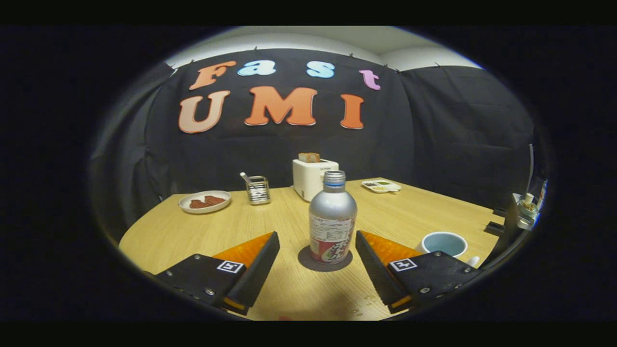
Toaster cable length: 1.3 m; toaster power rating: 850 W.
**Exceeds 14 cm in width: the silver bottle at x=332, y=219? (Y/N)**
N

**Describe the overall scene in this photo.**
A fisheye view shows a gripper with two jaws reaching toward a metallic bottle on a light wooden table. A toaster with bread in it, a plate of food, a small rack and a cup are also on the table. Behind them, a dark curtain carries large colourful letters.

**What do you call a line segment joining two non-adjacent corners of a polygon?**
It is called a diagonal.

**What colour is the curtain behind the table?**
Black

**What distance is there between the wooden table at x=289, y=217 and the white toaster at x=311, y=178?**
15.2 cm

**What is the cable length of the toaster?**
1.3 m

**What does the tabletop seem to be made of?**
Light-coloured wood

